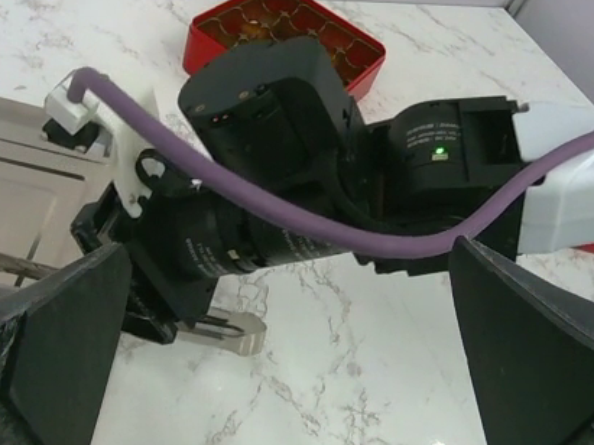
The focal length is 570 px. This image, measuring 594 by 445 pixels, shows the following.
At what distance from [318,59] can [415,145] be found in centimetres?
6.5

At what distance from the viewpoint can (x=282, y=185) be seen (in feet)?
0.881

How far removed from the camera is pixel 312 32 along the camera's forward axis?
680 millimetres

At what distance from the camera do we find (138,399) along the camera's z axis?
416 millimetres

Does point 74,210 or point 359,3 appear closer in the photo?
point 74,210

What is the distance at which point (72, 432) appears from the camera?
0.114 m

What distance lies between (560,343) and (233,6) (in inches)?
25.29

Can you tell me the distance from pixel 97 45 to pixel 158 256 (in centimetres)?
40.6

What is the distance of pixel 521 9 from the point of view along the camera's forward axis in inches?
40.48

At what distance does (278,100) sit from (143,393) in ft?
0.896

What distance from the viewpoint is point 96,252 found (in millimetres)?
135

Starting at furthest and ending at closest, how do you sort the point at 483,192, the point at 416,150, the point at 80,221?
1. the point at 80,221
2. the point at 416,150
3. the point at 483,192

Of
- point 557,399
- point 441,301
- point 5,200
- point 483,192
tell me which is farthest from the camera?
point 441,301

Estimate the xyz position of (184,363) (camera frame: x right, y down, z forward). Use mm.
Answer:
(-87, 108, 442)

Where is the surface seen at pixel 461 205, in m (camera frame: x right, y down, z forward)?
(0.074, -0.008, 0.256)

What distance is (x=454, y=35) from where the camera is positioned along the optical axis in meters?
0.884

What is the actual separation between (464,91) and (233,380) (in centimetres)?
54.6

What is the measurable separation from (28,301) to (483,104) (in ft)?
0.781

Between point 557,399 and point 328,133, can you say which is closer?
point 557,399

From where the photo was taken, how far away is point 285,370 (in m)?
0.463

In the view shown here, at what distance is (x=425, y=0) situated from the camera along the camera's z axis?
946 millimetres

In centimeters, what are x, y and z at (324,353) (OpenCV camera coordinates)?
(2.3, 10.9, 48.2)

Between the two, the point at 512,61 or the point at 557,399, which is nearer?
the point at 557,399
